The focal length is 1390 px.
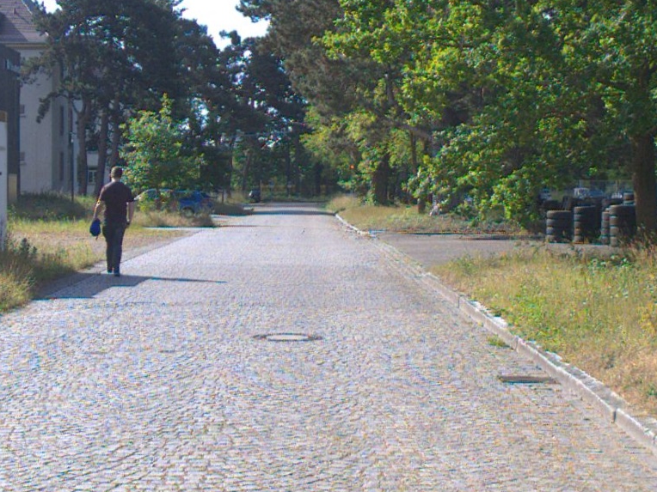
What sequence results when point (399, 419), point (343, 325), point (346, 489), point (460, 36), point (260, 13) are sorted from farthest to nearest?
point (260, 13), point (460, 36), point (343, 325), point (399, 419), point (346, 489)

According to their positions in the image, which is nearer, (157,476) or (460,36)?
(157,476)

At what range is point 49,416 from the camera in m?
9.50

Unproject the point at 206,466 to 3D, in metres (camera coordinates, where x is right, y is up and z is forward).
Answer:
(-0.68, -1.18, 7.80)

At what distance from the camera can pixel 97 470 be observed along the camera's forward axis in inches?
303

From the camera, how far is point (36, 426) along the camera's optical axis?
930cm

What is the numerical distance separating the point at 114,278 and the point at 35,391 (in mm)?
12362

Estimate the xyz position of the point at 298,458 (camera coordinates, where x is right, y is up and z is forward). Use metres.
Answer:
(-0.17, -1.16, 8.02)

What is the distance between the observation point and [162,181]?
62.2 meters

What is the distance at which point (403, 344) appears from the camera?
46.8ft

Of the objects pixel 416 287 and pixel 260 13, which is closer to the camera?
pixel 416 287

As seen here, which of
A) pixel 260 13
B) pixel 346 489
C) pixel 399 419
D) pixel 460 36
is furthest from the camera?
pixel 260 13

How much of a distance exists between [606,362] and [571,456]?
3097mm

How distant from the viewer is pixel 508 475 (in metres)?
7.72

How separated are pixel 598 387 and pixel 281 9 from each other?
3762 cm

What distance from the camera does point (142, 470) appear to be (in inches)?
303

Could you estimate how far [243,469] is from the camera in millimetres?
7734

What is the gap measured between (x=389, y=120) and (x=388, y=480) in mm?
48572

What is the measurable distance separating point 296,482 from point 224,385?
3.53m

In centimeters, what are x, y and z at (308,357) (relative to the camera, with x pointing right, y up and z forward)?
(-19, -99, 1296)

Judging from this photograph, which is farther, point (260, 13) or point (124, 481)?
point (260, 13)

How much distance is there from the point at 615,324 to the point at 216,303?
6.74 m

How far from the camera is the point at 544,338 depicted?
13660mm
